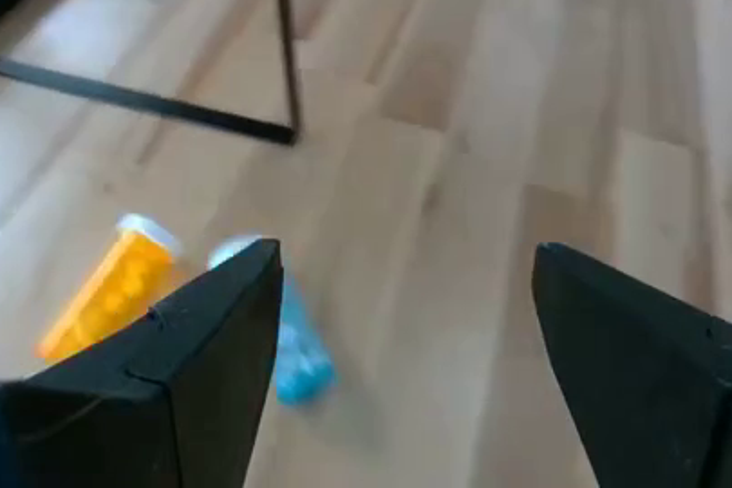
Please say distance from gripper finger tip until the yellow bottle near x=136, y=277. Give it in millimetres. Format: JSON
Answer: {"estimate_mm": 161}
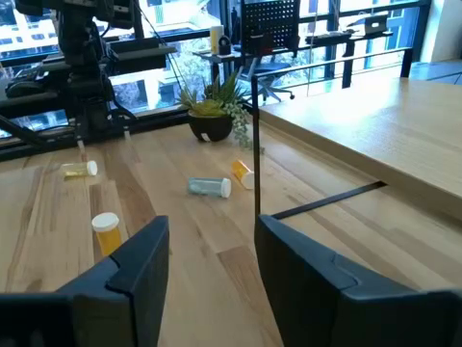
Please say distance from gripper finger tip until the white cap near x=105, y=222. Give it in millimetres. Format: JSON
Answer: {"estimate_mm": 233}
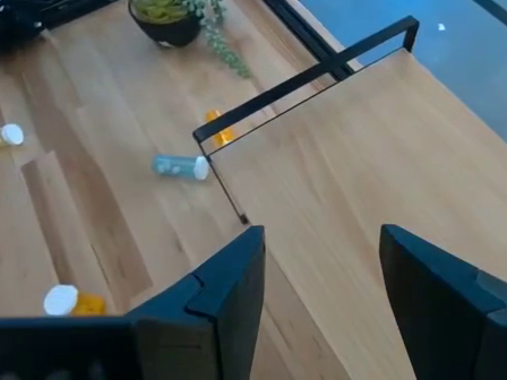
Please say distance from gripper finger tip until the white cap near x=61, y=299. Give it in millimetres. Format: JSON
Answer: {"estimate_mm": 323}
